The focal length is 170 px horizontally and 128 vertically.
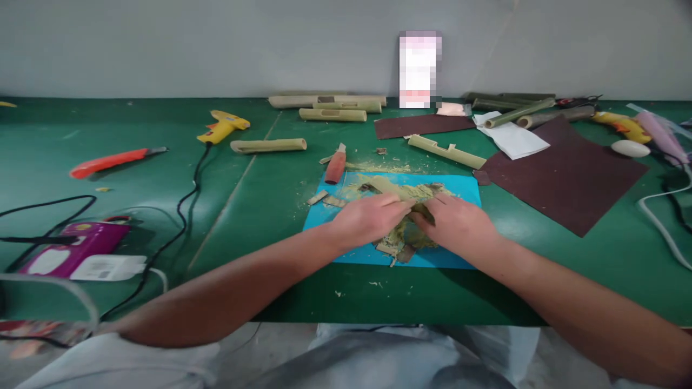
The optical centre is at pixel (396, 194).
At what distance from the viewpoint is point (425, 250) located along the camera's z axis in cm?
26.2

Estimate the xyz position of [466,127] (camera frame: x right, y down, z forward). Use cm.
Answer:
(16.3, -20.7, 40.1)

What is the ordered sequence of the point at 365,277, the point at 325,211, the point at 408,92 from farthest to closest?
1. the point at 408,92
2. the point at 325,211
3. the point at 365,277

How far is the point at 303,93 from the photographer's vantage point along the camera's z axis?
43.4cm

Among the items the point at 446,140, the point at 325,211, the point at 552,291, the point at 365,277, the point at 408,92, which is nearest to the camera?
the point at 552,291

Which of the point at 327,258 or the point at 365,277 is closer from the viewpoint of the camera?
the point at 327,258

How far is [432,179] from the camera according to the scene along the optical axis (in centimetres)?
32.5

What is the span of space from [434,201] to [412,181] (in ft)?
0.32

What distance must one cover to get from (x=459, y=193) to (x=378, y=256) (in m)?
0.20

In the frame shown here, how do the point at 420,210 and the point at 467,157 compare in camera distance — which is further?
the point at 467,157

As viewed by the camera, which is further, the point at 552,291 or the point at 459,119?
the point at 459,119

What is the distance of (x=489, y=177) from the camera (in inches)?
13.15

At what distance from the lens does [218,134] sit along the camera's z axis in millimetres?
379

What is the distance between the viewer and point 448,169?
0.34 m

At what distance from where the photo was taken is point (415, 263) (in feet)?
0.83

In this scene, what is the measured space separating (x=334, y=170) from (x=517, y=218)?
34.0 centimetres

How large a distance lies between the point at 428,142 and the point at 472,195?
16.3cm

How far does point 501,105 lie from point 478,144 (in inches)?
6.40

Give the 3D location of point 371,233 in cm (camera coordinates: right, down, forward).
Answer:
(-3.2, 6.7, 21.6)

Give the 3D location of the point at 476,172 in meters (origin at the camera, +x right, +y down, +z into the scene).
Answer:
(0.156, -0.057, 0.338)

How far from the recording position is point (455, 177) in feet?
1.07

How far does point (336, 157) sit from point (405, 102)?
0.26 metres

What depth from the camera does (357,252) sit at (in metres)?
0.26
